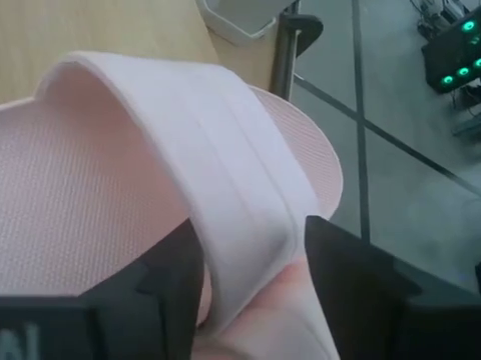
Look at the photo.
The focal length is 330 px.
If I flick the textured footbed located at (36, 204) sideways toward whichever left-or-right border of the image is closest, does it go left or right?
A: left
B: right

A

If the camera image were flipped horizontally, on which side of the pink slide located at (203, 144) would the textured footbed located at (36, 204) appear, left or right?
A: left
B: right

B

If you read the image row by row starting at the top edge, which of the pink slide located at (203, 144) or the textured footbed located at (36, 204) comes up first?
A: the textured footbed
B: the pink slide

B

